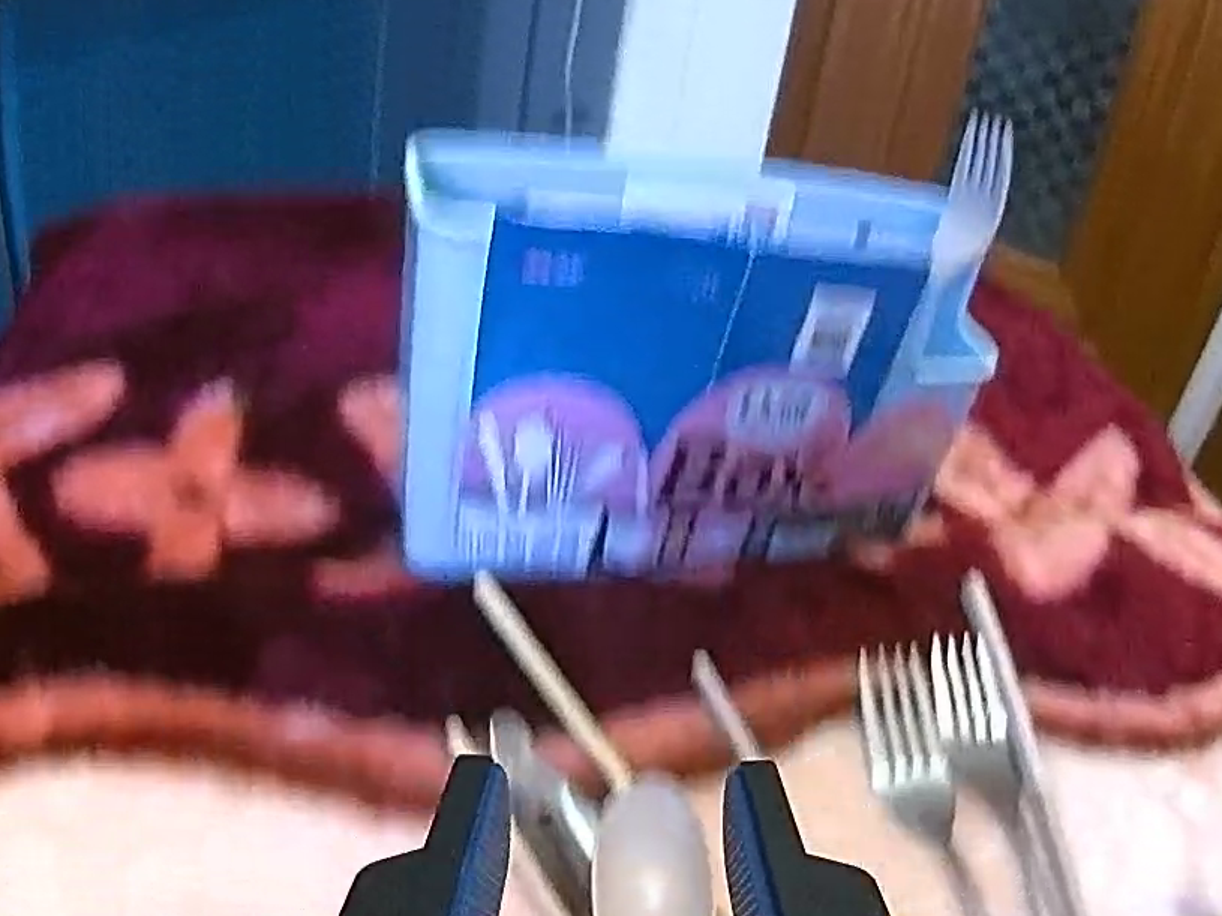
Operator: what move in the camera's directions, left/right, up/down and forward/back, gets the light blue utensil box seen at x=676, y=360 to where the white plastic spoon seen at x=654, y=885 is?
Robot: left: 0.007 metres, down: 0.123 metres and back: 0.044 metres
Operator: Suppose the fingers open to 0.31 metres. Is the light blue utensil box seen at x=676, y=360 narrow enough to slip between them? (Y/N)
Robot: Y
